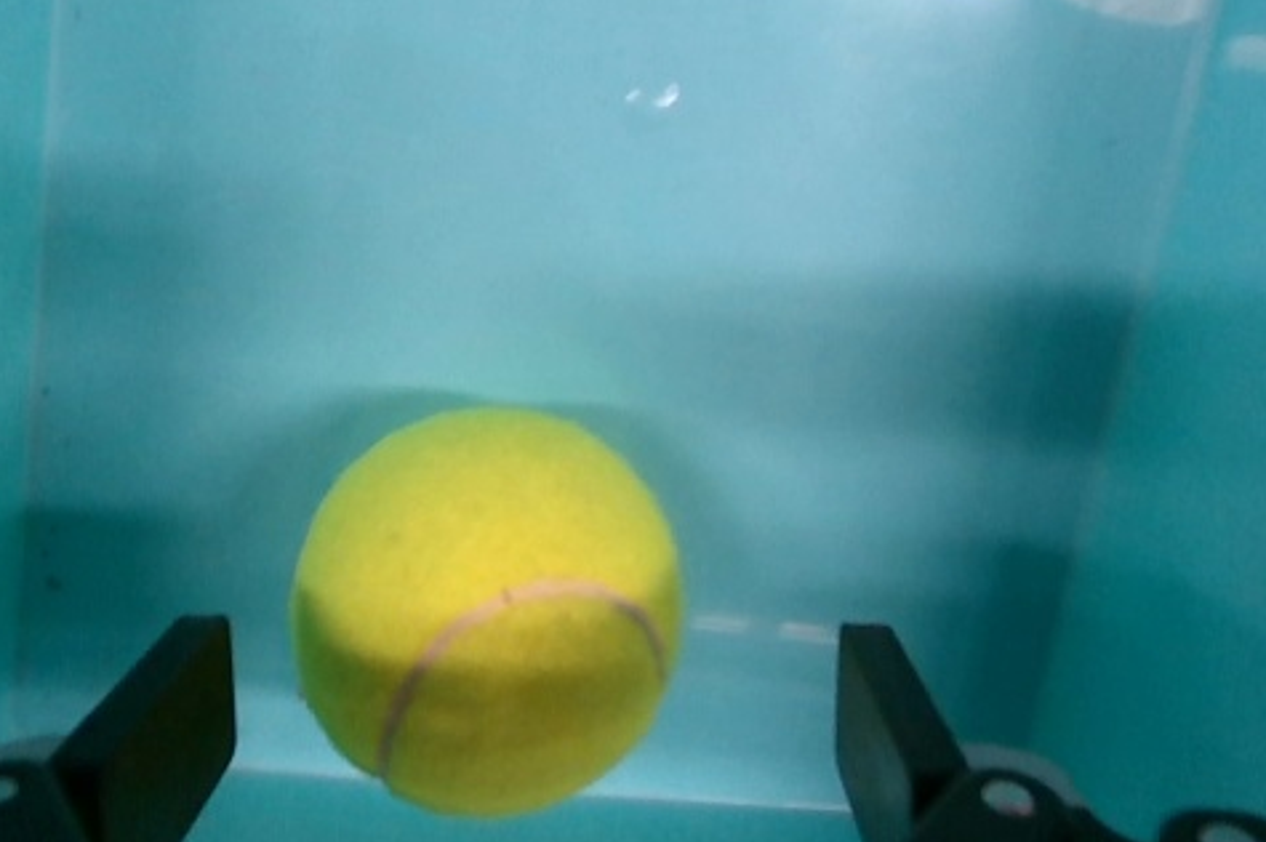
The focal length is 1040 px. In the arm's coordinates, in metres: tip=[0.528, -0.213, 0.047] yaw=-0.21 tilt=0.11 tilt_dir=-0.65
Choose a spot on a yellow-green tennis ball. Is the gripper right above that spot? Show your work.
Yellow-green tennis ball: at (489, 584)
Going straight down, the gripper lands at: (543, 645)
Error right in the picture ≈ -0.008 m
Error up in the picture ≈ 0.014 m
Picture right, in the arm's axes = (cos(yaw), sin(yaw)) = (cos(-0.21), sin(-0.21)) = (0.978, -0.208)
Picture up, in the arm's axes = (-sin(yaw), cos(yaw)) = (0.208, 0.978)
Move = error right × picture right + error up × picture up = -0.008 × (0.978, -0.208) + 0.014 × (0.208, 0.978) = (-0.005, 0.015) m
Goal = tip + move = (0.528, -0.213) + (-0.005, 0.015) = (0.523, -0.198) m
Length of the move = √((-0.005)² + 0.015²) = 0.016 m
Lined up (within 0.02 m)? 0.016 < 0.02, so yes
